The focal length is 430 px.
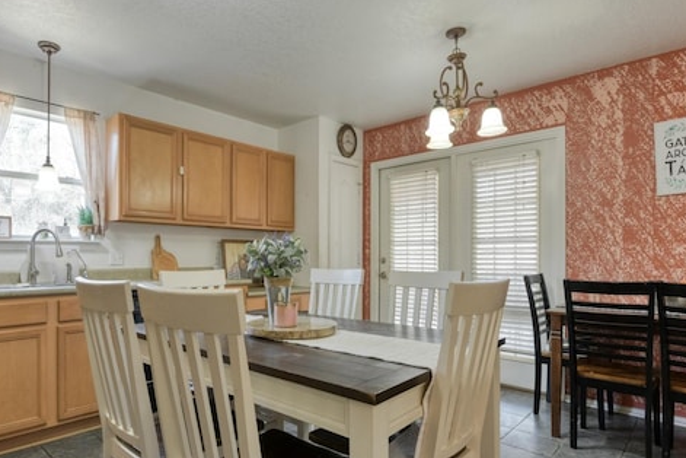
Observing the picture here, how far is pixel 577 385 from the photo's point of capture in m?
2.59

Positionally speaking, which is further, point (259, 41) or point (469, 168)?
point (469, 168)

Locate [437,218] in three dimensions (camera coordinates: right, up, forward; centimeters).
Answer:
(88, 9, 421)

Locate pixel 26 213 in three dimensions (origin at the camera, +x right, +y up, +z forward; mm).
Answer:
(-2263, 111, 2844)

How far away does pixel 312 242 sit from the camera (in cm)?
425

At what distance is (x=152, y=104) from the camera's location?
3.55 meters

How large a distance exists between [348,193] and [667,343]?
115 inches

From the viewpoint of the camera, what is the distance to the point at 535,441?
263 centimetres

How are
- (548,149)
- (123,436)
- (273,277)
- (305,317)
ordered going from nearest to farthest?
(123,436) < (273,277) < (305,317) < (548,149)

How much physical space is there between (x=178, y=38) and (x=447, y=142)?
1799 mm

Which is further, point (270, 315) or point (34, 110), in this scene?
point (34, 110)

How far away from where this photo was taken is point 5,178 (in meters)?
2.78

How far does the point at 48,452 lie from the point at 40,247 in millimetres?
1404

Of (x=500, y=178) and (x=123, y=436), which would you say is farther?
(x=500, y=178)

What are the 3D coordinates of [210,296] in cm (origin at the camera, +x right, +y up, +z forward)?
(-29, -15, 89)

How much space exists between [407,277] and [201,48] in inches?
79.9

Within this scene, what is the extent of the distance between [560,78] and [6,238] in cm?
422

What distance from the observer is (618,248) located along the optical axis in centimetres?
330

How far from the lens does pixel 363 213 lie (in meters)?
4.74

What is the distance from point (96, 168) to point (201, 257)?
117 centimetres

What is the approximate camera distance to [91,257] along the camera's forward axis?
3104mm

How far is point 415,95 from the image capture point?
151 inches

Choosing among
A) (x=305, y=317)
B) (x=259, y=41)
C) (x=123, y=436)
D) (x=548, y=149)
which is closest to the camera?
(x=123, y=436)
